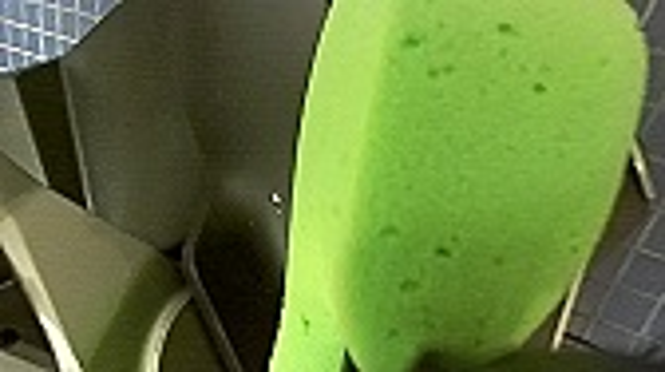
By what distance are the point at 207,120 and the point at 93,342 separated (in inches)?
5.81

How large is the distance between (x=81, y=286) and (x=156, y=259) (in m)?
0.041

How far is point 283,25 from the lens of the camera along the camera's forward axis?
0.205 meters

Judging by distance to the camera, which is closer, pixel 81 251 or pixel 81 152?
pixel 81 251

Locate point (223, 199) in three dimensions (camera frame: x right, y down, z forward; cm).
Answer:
(-6.6, 0.7, 23.0)

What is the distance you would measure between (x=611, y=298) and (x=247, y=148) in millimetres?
496

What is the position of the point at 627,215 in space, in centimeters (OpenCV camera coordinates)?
(14.5, 1.3, 16.3)

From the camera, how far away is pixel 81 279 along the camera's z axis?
179 mm

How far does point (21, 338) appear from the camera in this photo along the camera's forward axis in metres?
0.159

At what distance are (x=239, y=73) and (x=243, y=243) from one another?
0.366ft

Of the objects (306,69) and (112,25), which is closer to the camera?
(306,69)

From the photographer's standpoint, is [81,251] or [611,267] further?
[611,267]

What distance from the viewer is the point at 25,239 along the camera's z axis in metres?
0.172

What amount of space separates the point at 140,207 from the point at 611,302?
56.5 cm

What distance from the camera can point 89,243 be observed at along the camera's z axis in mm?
190

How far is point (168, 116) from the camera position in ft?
0.962

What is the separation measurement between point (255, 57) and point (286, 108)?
0.039 meters

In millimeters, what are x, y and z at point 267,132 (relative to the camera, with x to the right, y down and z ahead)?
(-36, -37, 223)

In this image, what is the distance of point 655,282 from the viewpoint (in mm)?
418

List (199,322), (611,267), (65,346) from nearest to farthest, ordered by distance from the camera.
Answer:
(65,346) → (199,322) → (611,267)

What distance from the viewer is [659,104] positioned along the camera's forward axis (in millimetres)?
376

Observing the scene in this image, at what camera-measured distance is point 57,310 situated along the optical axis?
0.165 metres

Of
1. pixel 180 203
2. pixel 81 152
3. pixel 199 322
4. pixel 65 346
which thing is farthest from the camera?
pixel 81 152
